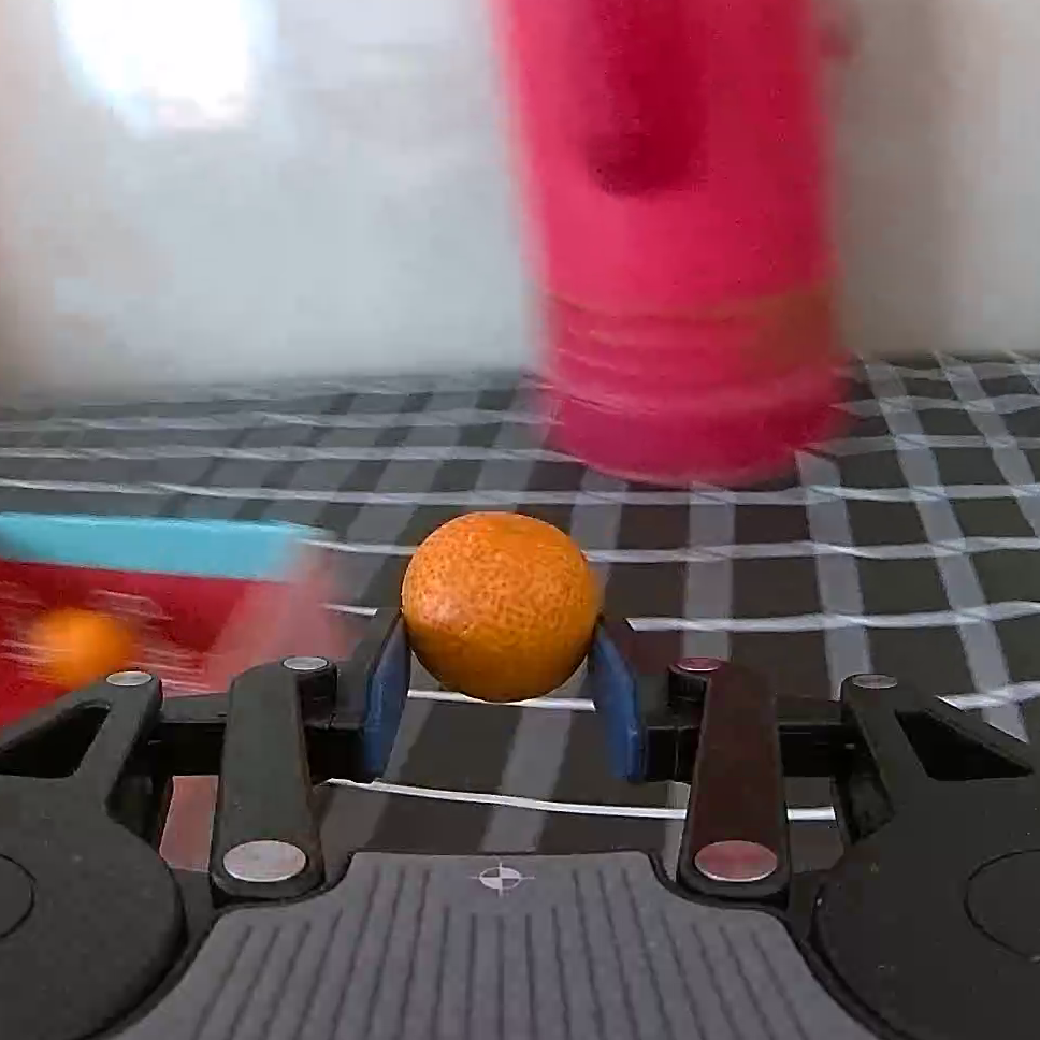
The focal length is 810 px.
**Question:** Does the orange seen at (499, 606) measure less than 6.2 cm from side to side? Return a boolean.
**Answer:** True

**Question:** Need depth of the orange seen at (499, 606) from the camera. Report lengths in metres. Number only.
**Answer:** 0.115

